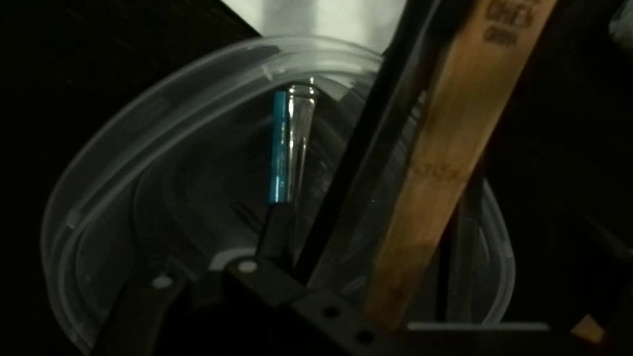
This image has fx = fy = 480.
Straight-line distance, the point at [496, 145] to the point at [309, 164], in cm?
distance from the point at [496, 145] to the point at [309, 164] is roughly 10.6 cm
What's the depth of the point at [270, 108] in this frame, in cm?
From the lens, the point at [270, 108] is about 23.4 cm away.
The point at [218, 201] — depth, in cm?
From the viewpoint of this photo, the point at [218, 201] is 25.1 cm away.
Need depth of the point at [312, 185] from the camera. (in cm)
In this image, the depth of the point at [312, 185] is roughly 25.3 cm.
